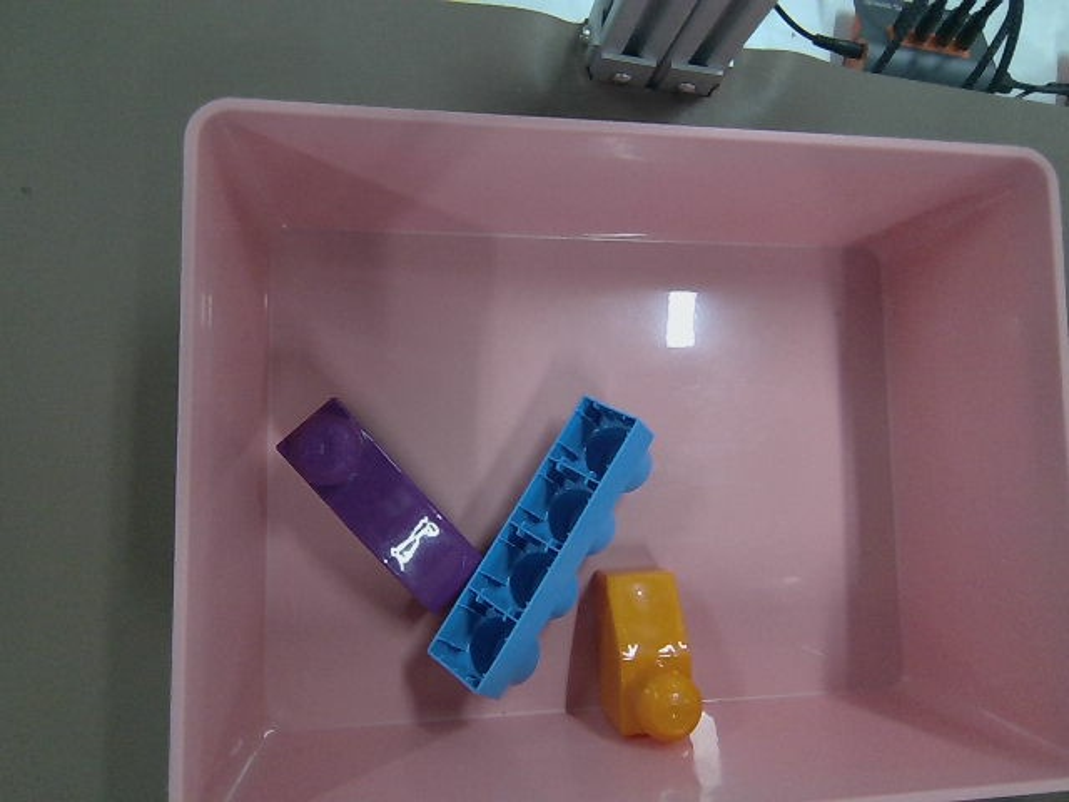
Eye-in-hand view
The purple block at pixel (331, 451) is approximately 3.1 centimeters in width.
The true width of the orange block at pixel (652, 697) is 3.9 centimeters.
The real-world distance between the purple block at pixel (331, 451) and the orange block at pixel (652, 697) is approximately 16.2 centimeters.
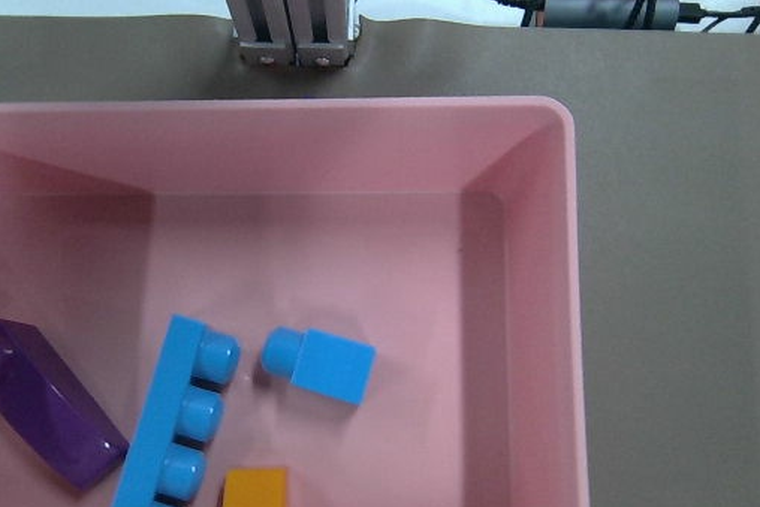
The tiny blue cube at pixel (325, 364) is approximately 3.1 centimeters in width.
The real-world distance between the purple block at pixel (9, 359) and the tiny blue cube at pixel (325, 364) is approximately 16.4 centimeters.
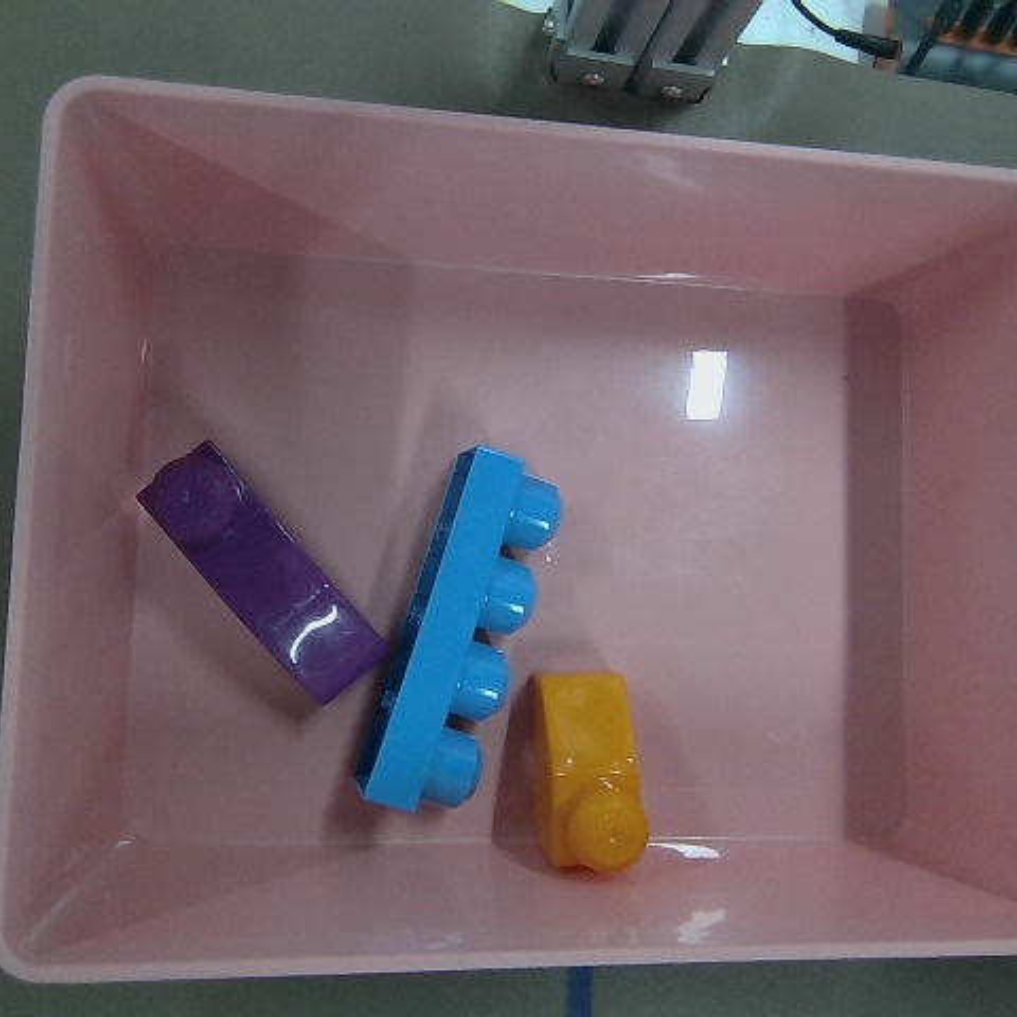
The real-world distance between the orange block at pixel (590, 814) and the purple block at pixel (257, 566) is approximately 13.8 centimeters.
